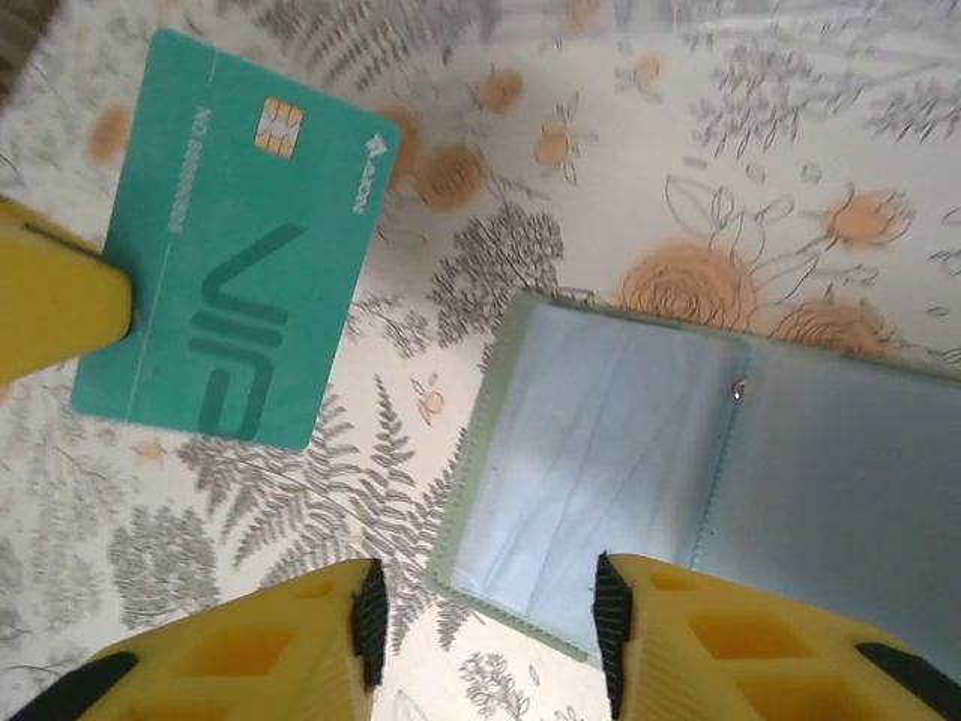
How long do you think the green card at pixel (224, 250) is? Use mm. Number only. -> 82
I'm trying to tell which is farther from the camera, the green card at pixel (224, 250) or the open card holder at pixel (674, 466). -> open card holder
